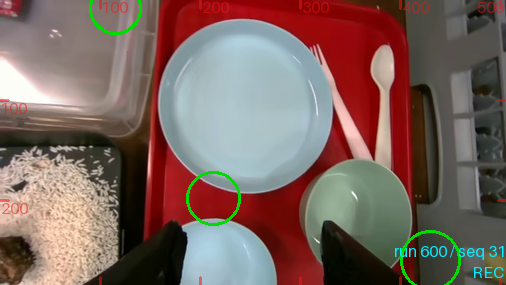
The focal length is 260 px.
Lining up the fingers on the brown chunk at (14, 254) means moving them 207 mm to the left and 111 mm down.
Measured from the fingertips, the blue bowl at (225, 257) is 193 mm away.
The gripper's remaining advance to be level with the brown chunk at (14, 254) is 85 mm.
